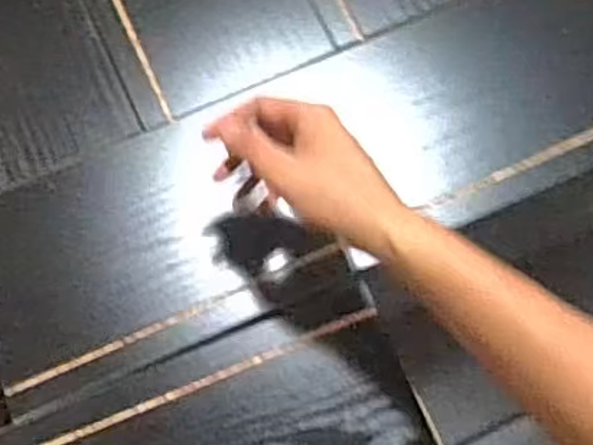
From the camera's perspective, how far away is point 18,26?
68.0 centimetres

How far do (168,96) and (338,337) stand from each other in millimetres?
244

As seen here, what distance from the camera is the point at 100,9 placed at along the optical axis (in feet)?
2.246

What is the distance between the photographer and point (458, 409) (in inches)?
37.46

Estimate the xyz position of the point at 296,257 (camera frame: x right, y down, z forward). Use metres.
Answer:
(-0.001, 0.027, 0.635)

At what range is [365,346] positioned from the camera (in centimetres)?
62.1

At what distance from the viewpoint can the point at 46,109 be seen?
0.663 metres

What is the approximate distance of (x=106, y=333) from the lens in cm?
62.2

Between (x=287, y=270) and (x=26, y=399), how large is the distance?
0.221 metres

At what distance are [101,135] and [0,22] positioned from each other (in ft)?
0.456

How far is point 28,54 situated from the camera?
67.4 centimetres

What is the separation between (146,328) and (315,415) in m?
0.145

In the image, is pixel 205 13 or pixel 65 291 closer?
pixel 65 291

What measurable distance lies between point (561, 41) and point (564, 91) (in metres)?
0.044

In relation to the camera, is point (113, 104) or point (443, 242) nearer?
point (443, 242)

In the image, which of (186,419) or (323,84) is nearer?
(186,419)

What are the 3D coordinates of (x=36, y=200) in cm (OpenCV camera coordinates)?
(-21.1, -1.8, 64.5)

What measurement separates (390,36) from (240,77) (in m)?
0.133

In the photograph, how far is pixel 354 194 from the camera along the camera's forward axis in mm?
491

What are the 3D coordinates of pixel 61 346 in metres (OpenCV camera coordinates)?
(-0.182, 0.095, 0.618)

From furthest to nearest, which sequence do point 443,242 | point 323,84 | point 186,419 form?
point 323,84
point 186,419
point 443,242

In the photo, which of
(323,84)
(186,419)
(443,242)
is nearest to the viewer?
(443,242)

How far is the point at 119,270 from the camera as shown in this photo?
63.5 centimetres
